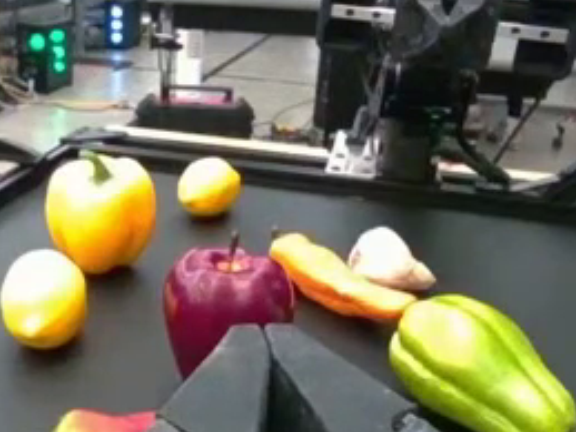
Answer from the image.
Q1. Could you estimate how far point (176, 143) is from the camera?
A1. 0.846 meters, roughly.

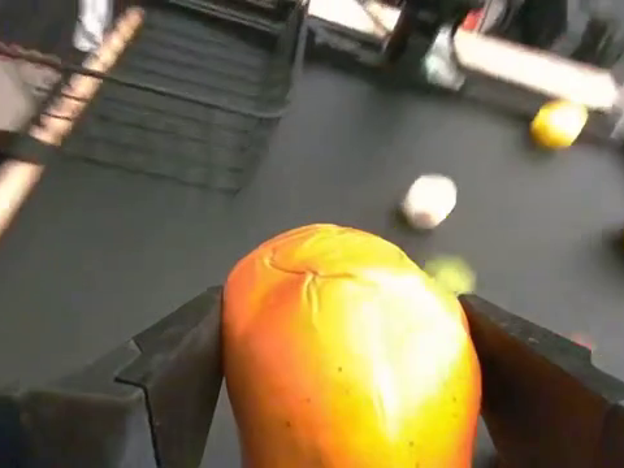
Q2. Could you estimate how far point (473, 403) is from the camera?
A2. 0.079 meters, roughly.

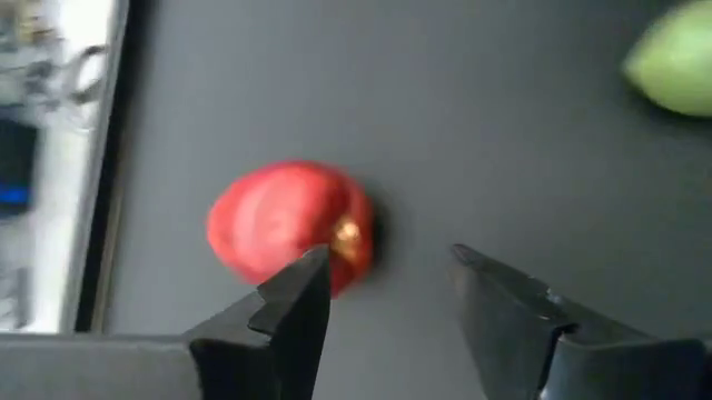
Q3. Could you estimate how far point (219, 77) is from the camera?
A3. 0.275 meters, roughly.

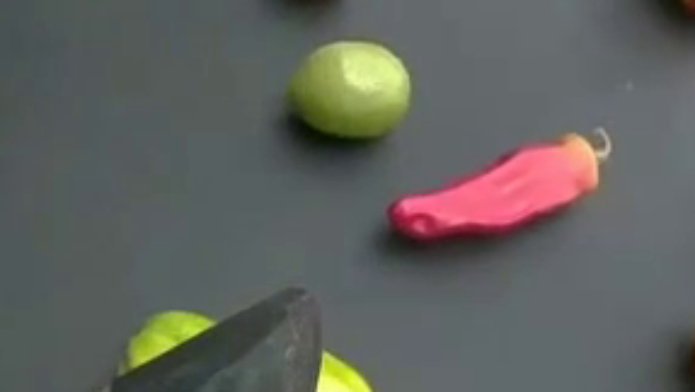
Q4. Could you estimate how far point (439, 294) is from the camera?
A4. 0.385 meters, roughly.

